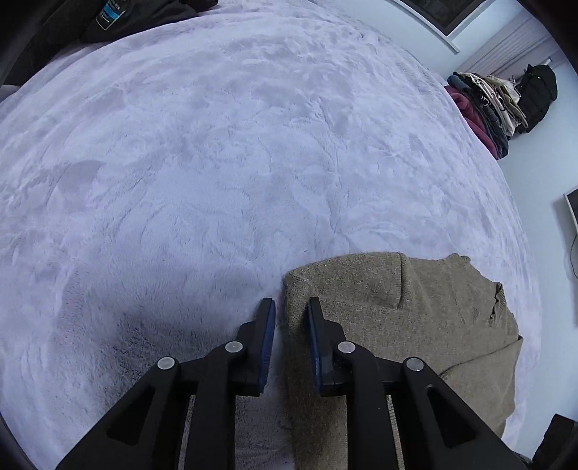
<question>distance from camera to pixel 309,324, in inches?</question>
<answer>~4.2 in</answer>
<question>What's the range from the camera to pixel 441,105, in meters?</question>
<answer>~0.404 m</answer>
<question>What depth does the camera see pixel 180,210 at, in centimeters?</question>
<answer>~11.9 cm</answer>
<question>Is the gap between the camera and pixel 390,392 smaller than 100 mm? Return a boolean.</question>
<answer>true</answer>
